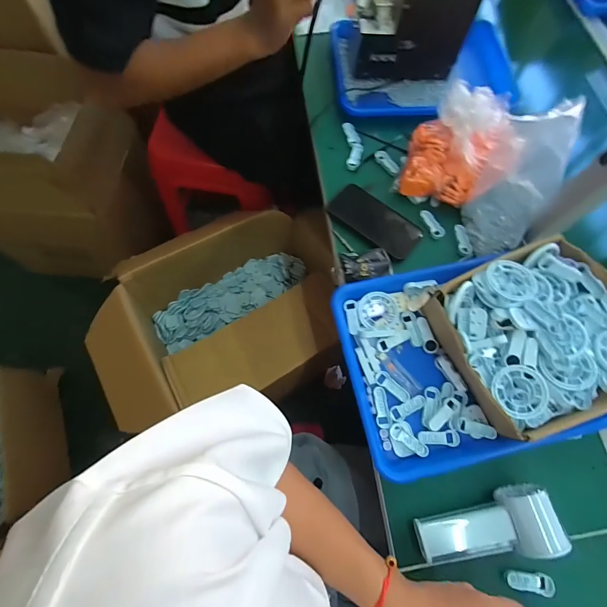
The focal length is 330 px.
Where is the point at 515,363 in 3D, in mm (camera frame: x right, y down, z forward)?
(247, 70, 385)

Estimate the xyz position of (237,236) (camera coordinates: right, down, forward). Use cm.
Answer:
(-15.7, -15.9, 78.8)

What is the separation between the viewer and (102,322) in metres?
0.674

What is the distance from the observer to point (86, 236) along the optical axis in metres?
1.030

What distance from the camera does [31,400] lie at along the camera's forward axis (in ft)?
3.131

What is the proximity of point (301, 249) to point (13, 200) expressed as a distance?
0.745m

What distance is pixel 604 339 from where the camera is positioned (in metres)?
0.400

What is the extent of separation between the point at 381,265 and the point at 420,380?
0.168m

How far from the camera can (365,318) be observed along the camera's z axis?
462 millimetres

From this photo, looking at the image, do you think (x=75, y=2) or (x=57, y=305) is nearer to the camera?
(x=75, y=2)

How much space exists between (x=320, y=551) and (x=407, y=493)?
0.166 meters

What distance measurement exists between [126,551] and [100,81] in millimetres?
554

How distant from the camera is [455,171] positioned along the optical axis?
494mm

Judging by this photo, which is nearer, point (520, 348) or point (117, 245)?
point (520, 348)

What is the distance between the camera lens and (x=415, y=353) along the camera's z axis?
0.458 meters

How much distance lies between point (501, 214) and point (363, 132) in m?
0.267

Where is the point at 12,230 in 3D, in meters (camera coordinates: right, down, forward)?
(-0.772, -0.193, 0.875)

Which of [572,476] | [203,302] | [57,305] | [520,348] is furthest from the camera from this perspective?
[57,305]

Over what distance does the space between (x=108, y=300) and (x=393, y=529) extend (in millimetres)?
638

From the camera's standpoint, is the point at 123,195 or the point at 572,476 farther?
the point at 123,195

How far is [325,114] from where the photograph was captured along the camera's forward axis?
587mm

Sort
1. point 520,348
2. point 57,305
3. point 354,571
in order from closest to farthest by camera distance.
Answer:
point 354,571
point 520,348
point 57,305

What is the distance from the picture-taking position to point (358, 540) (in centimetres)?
30.2
